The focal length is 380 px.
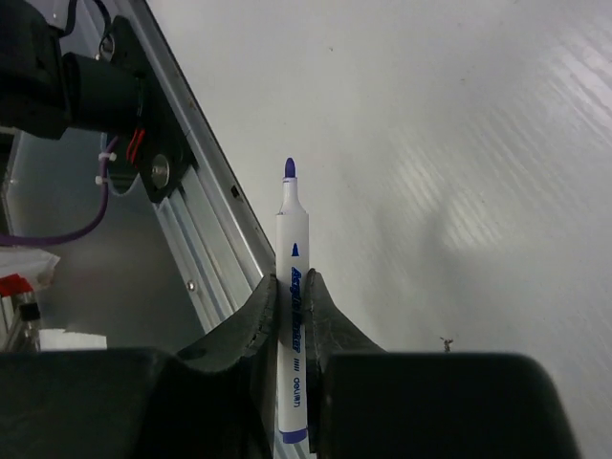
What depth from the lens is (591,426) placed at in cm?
14.4

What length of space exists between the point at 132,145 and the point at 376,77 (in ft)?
0.819

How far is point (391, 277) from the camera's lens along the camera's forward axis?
200 mm

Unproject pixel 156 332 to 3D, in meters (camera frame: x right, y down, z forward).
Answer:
(-0.145, 0.096, 0.360)

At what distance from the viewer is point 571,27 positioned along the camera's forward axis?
0.470 ft

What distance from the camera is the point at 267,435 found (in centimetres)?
6.9

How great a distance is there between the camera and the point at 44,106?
0.270m

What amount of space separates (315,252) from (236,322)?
14.4 centimetres

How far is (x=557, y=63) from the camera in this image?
0.481ft

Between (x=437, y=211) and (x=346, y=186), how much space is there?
0.056 meters

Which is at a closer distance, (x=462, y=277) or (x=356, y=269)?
(x=462, y=277)

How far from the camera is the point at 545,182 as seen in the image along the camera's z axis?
0.151 metres

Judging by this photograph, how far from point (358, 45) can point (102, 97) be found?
216 mm

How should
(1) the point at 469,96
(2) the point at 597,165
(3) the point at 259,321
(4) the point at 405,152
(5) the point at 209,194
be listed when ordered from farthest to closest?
(5) the point at 209,194 → (4) the point at 405,152 → (1) the point at 469,96 → (2) the point at 597,165 → (3) the point at 259,321

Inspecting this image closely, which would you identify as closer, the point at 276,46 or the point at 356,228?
the point at 356,228

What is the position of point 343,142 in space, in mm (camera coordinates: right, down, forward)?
(21, -51, 217)

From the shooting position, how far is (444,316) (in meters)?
0.182

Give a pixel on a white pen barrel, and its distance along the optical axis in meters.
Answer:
(291, 239), 0.140 meters
